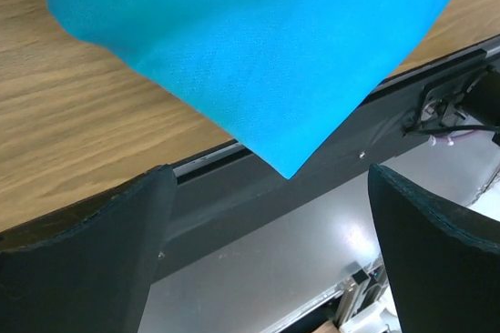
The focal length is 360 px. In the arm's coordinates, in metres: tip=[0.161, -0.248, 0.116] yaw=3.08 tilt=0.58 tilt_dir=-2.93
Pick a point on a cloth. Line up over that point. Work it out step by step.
Cloth: pixel (269, 17)
Spot straight below the gripper: (211, 97)
Gap right in the picture ≈ 0.037 m
Gap up in the picture ≈ 0.034 m
Picture right, in the arm's axes = (cos(yaw), sin(yaw)) = (cos(3.08), sin(3.08)) = (-0.998, 0.062)
Picture up, in the arm's axes = (-sin(yaw), cos(yaw)) = (-0.062, -0.998)
Move = gap right * picture right + gap up * picture up = 0.037 * (-0.998, 0.062) + 0.034 * (-0.062, -0.998) = (-0.039, -0.032) m
Target = tip + move = (0.161, -0.248) + (-0.039, -0.032) = (0.122, -0.280) m
Distance to move = sqrt((-0.039)^2 + (-0.032)^2) = 0.050 m
Lined up to begin with (within 0.02 m)? 0.050 >= 0.02, so no
